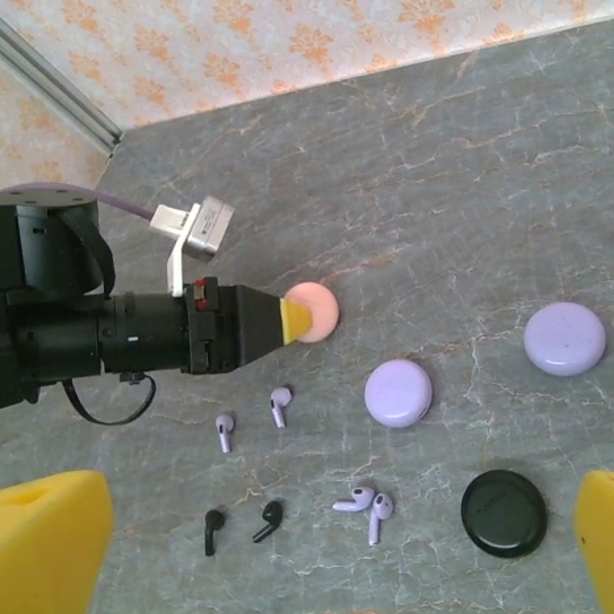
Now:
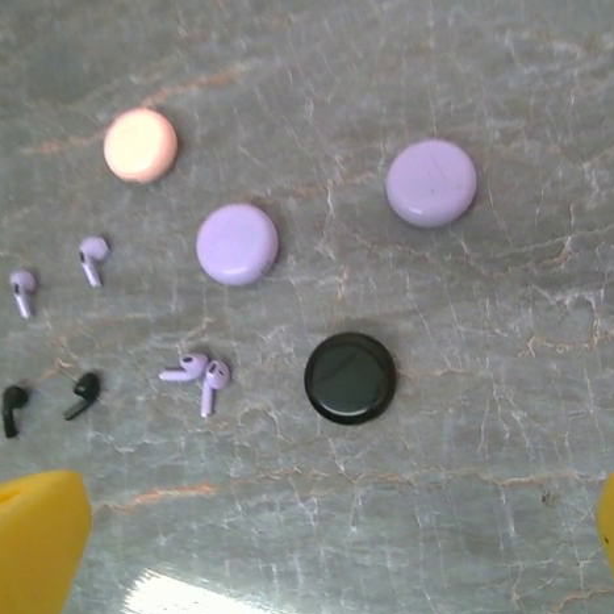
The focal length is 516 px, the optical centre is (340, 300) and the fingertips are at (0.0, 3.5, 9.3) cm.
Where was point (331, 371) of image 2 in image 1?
[486, 505]
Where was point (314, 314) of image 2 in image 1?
[466, 454]
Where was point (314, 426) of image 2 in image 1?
[472, 559]
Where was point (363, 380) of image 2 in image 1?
[515, 515]
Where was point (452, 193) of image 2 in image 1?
[585, 347]
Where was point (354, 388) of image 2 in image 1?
[507, 522]
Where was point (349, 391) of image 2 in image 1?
[503, 524]
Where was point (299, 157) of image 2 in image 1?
[446, 319]
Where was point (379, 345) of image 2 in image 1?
[528, 482]
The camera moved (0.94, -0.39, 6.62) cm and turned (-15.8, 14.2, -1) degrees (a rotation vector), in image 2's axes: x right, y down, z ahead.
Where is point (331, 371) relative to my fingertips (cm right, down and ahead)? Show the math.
In image 1: (486, 505)
Lens distortion: small, but the shift is too small to rely on once the turn is undone
Depth ≈ 26.7 cm
Right of the camera = (x - centre x) × depth / focal length = (331 - 340) × 26.7 / 516 = -0.5 cm
Down from the camera = (y - centre y) × depth / focal length = (371 - 300) × 26.7 / 516 = 3.7 cm
Offset = (right, down, depth) - fingertips = (-0.5, 3.7, 26.7) - (0.0, 3.5, 9.3) = (-0.5, 0.2, 17.4) cm
Between the fingers? no
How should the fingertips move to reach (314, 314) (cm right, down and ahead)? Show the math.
In image 1: (466, 454)
Lens distortion: small, but the shift is too small to rely on once the turn is undone
Depth ≈ 29.7 cm
Right of the camera = (x - centre x) × depth / focal length = (314 - 340) × 29.7 / 516 = -1.5 cm
Down from the camera = (y - centre y) × depth / focal length = (314 - 300) × 29.7 / 516 = 0.8 cm
Offset = (right, down, depth) - fingertips = (-1.5, 0.8, 29.7) - (0.0, 3.5, 9.3) = (-1.5, -2.7, 20.4) cm
Between the fingers? no
